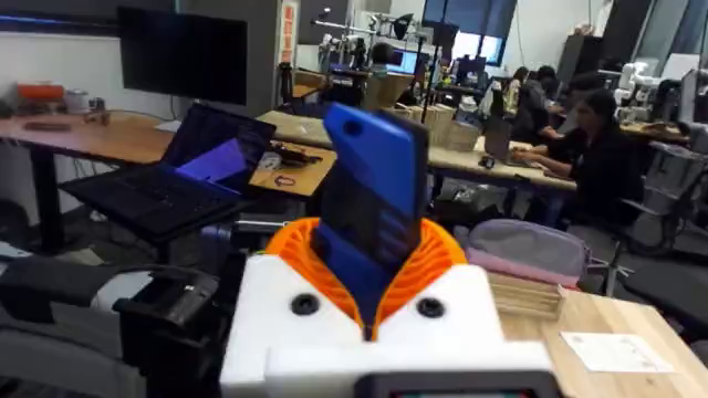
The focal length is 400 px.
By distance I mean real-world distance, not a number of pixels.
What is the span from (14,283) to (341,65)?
11.955ft

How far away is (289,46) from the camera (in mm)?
2974

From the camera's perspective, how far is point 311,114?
2444mm

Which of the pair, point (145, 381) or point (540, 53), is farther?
point (540, 53)

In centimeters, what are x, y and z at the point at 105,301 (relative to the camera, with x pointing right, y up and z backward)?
(-20.5, -8.8, -32.6)

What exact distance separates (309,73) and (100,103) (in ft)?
6.393

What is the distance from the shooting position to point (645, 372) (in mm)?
687

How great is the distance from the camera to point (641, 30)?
503.5cm

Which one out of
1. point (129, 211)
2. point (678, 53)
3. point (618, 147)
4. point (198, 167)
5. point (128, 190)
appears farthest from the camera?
point (678, 53)

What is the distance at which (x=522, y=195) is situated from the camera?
258.7 centimetres

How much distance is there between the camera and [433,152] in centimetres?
221.8

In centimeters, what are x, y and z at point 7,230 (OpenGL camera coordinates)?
(-159.2, -17.0, -182.7)

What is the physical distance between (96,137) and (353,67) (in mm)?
2325

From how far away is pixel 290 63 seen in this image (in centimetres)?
305.2

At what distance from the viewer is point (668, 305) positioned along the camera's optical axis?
1.790m

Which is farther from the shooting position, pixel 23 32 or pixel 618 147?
pixel 618 147

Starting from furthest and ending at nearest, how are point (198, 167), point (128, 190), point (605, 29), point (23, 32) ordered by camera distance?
point (605, 29) → point (23, 32) → point (198, 167) → point (128, 190)

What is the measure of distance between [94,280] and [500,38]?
617.7 centimetres

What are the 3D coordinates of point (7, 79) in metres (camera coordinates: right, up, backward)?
(-1.411, 0.458, -1.619)

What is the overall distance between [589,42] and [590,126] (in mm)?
4154

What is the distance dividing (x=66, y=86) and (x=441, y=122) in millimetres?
1864

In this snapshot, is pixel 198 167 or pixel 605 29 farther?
pixel 605 29

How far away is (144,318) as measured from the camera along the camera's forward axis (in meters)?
0.316
